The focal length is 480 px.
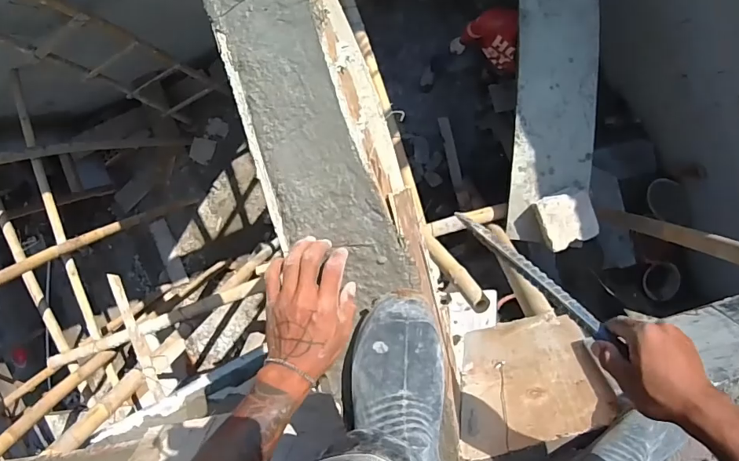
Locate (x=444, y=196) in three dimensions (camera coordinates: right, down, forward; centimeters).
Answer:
(48.1, -23.0, 309.9)

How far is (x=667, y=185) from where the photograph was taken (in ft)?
6.763

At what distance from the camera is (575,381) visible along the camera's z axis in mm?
636

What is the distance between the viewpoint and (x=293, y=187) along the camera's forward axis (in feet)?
1.661

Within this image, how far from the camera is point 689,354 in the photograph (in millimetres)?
333

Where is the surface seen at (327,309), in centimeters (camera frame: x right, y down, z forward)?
(-4.0, 7.5, 45.5)

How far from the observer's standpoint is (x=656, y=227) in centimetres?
145.8

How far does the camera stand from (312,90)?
47.9 cm

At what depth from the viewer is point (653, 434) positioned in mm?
453

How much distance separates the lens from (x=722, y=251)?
3.555 feet

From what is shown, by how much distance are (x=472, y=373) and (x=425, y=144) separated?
243.6cm

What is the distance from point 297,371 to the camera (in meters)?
0.446

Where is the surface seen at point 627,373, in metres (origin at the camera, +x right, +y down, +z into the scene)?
(0.221, 0.111, 0.354)
